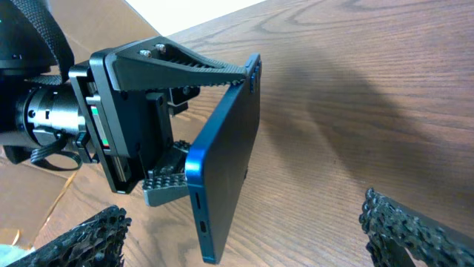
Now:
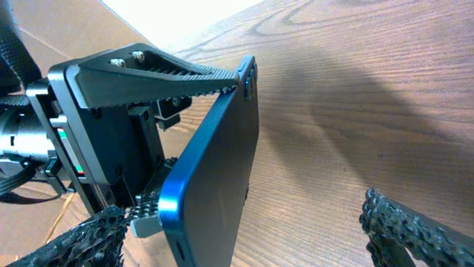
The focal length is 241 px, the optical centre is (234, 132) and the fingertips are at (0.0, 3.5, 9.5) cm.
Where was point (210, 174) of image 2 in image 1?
[222, 150]
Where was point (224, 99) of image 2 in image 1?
[233, 90]
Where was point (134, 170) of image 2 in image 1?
[148, 149]
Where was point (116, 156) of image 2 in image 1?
[136, 133]
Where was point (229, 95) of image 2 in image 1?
[237, 87]
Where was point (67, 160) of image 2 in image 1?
[95, 134]
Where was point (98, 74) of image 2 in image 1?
[131, 62]
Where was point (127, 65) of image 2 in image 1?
[153, 56]
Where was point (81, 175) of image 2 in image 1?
[106, 147]
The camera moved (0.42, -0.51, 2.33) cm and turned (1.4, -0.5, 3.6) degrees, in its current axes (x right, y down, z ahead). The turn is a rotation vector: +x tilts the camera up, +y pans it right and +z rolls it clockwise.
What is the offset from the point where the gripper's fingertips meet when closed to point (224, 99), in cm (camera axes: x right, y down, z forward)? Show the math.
Match in image 1: (233, 90)
Lens distortion: small
With the camera's turn undone = (233, 90) rotated by (-1.4, 0.5, -3.6) degrees = (233, 96)
Disparity in x = 233 - 224 = 9 px, too small to triangulate
Depth: about 11.7 cm
Right of the camera = (x - centre x) * depth / focal length = (224 - 234) * 11.7 / 241 = -0.5 cm
Down from the camera = (y - centre y) * depth / focal length = (99 - 132) * 11.7 / 241 = -1.6 cm
Offset = (right, down, depth) - fingertips = (-0.5, -1.6, 11.7) - (0.0, 3.5, 9.5) = (-0.5, -5.1, 2.2) cm
If I closed now, would that point be between the fingertips? no
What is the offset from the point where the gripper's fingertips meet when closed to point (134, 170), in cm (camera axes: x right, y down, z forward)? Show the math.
Match in image 1: (148, 149)
Lens distortion: small
With the camera's turn undone = (148, 149) rotated by (-1.4, 0.5, -3.6) degrees = (152, 160)
Disparity in x = 152 - 134 = 18 px
Pixels from centre = 152 - 234 = -82 px
Depth = (focal length * move right - pixels from centre * move ahead) / disparity = (241 * 0.42 - (-82) * 2.33) / 18 = (101.22 - (-191.06)) / 18 = 292.28 / 18 = 16.2 cm
Right of the camera = (x - centre x) * depth / focal length = (134 - 234) * 16.2 / 241 = -6.7 cm
Down from the camera = (y - centre y) * depth / focal length = (170 - 132) * 16.2 / 241 = 2.6 cm
Offset = (right, down, depth) - fingertips = (-6.7, 2.6, 16.2) - (0.0, 3.5, 9.5) = (-6.7, -0.9, 6.7) cm
If I closed now, would that point be between the fingertips? no
